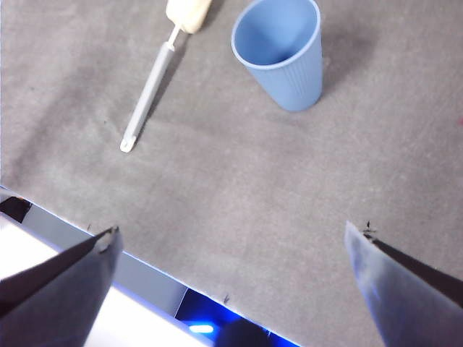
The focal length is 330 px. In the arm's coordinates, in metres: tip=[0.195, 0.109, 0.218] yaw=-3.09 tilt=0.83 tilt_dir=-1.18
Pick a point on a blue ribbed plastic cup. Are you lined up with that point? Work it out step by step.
Blue ribbed plastic cup: at (275, 35)
Spot straight below the gripper: (310, 280)
Error right in the picture ~ -0.006 m
Error up in the picture ~ 0.243 m
Picture right, in the arm's axes = (cos(yaw), sin(yaw)) = (cos(-3.09), sin(-3.09)) = (-0.999, -0.052)
Picture up, in the arm's axes = (-sin(yaw), cos(yaw)) = (0.052, -0.999)
Move = error right * picture right + error up * picture up = -0.006 * (-0.999, -0.052) + 0.243 * (0.052, -0.999) = (0.019, -0.242) m
New position = tip + move = (0.195, 0.109) + (0.019, -0.242) = (0.214, -0.133) m
Length of the move = sqrt(0.019**2 + (-0.242)**2) = 0.243 m
Lined up (within 0.02 m)? 0.243 >= 0.02, so no
